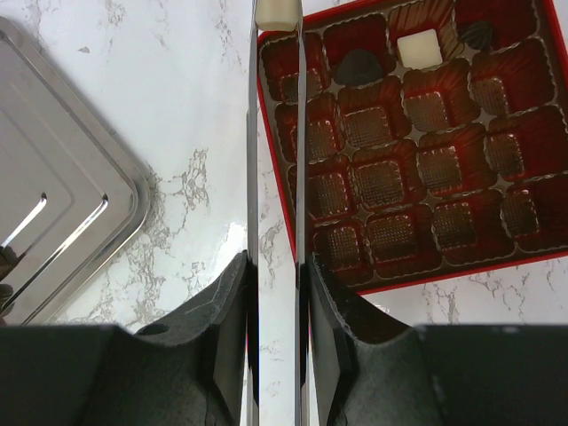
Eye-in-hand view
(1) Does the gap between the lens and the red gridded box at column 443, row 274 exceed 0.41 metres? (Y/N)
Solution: N
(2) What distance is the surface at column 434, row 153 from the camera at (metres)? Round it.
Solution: The camera is 0.26 metres from the surface at column 434, row 153.
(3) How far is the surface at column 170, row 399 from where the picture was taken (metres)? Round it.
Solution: About 0.05 metres from the camera.
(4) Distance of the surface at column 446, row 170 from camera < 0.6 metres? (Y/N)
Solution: Y
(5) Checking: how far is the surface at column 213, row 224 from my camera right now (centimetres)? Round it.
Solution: About 29 centimetres.
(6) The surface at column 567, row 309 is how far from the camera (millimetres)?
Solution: Around 248 millimetres.
